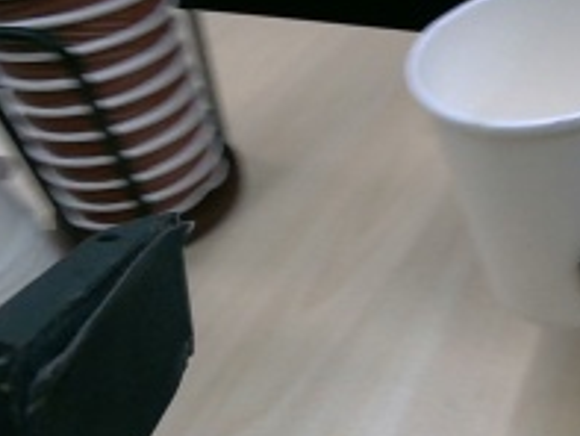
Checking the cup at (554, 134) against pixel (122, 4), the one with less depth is the cup at (554, 134).
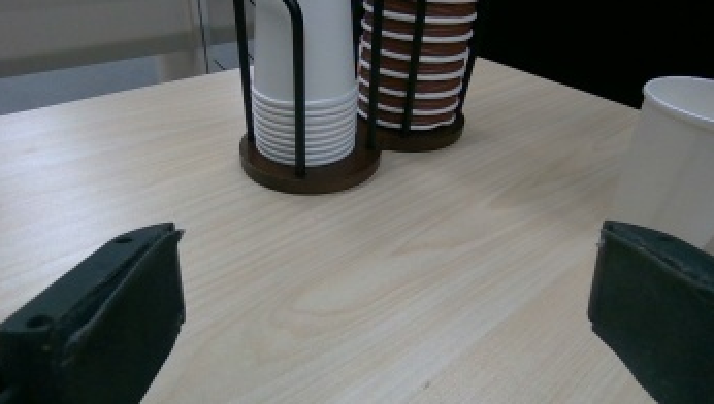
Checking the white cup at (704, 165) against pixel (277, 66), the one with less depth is the white cup at (704, 165).
